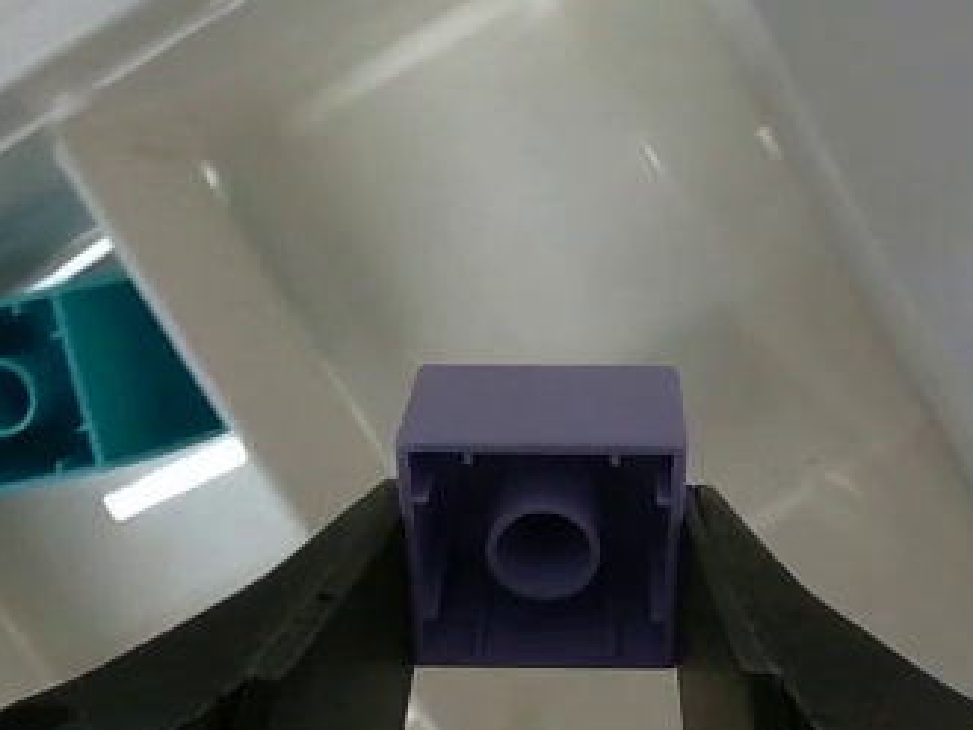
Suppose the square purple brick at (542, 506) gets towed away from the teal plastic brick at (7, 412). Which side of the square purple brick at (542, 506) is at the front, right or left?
right
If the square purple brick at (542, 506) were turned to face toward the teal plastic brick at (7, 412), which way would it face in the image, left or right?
left
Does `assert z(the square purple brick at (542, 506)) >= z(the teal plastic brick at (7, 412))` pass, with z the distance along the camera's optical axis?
no
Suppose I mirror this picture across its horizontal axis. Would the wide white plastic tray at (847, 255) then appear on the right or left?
right
